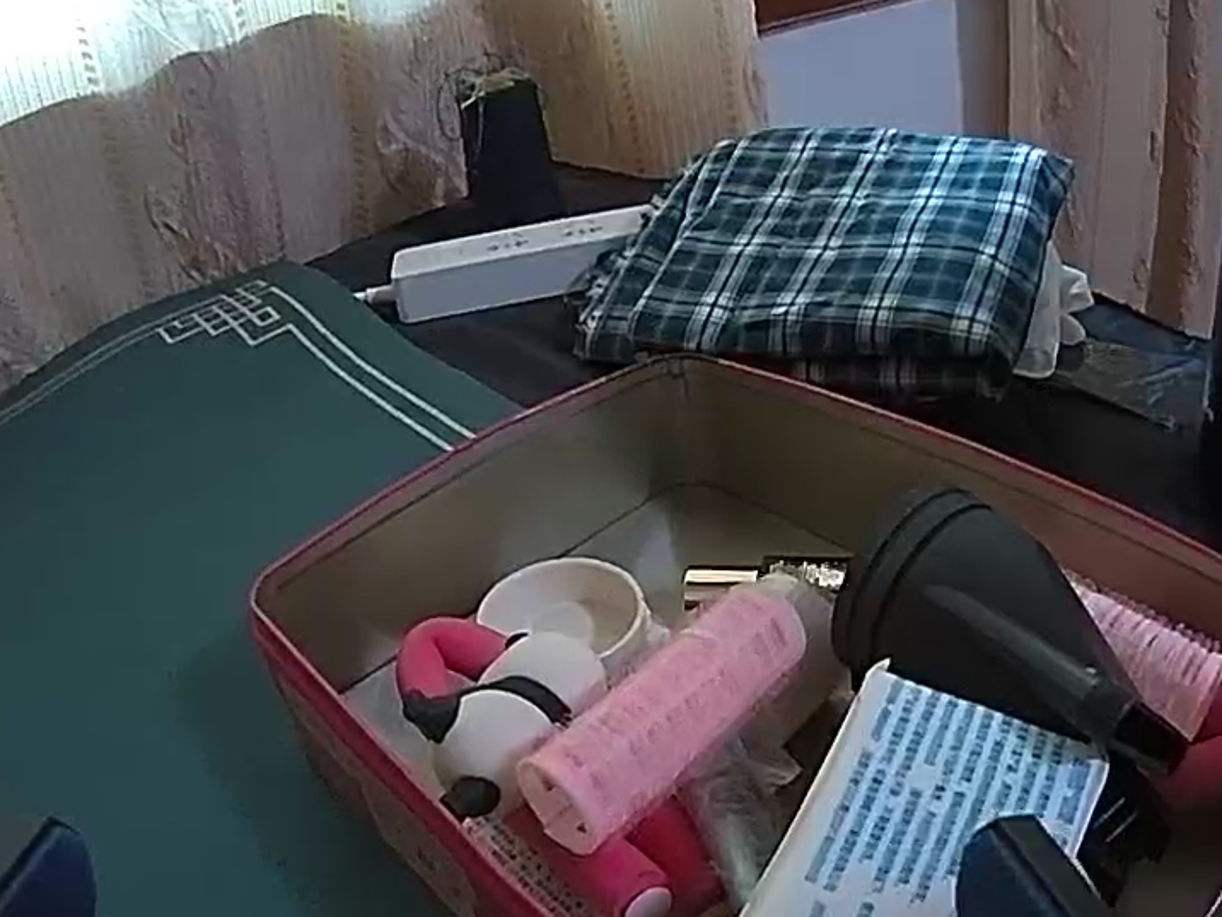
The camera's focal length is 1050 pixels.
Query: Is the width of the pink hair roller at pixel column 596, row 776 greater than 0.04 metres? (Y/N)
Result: N
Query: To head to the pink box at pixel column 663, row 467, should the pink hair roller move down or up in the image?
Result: Up
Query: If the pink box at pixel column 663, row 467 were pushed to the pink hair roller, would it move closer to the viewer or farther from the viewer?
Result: Closer
